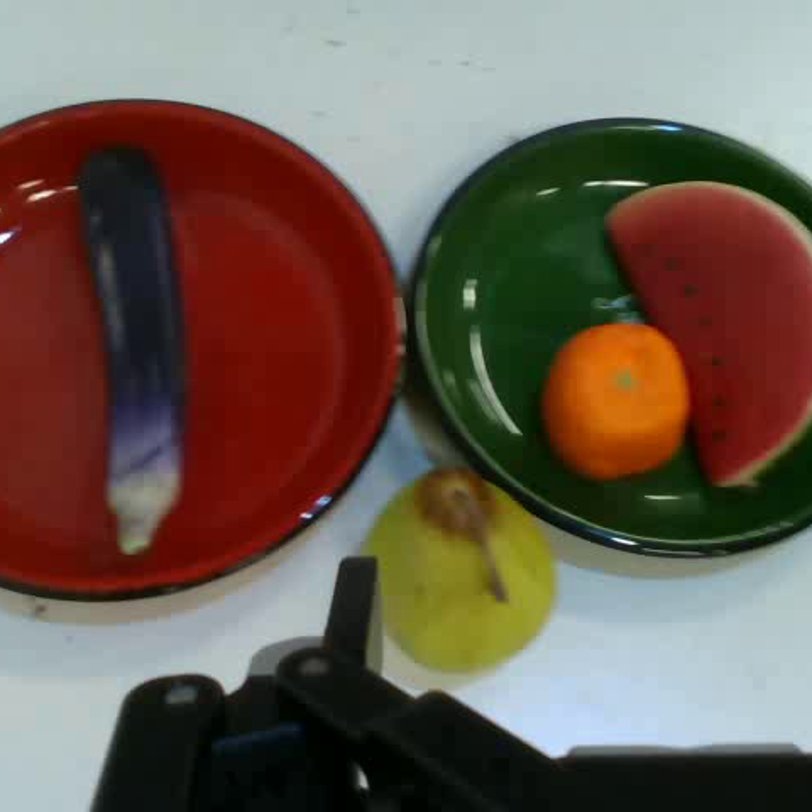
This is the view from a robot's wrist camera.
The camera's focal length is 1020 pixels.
What's the range from the camera to the yellow-green pear? No need to be exact. Don't use digits.

three hundred sixty-seven millimetres

the yellow-green pear how wide
No need to be exact. Don't use digits.

seventy-five millimetres

